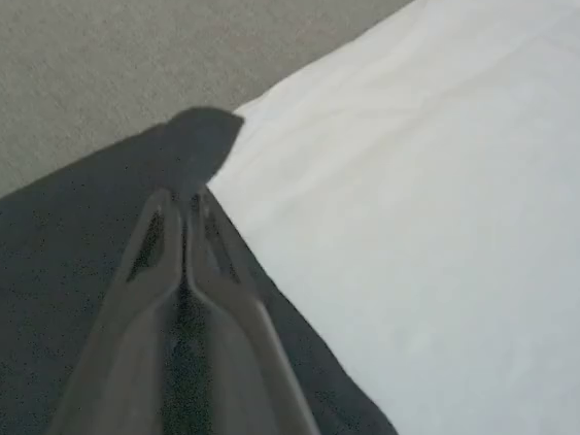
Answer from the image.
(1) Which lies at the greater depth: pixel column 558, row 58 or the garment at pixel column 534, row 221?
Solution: pixel column 558, row 58
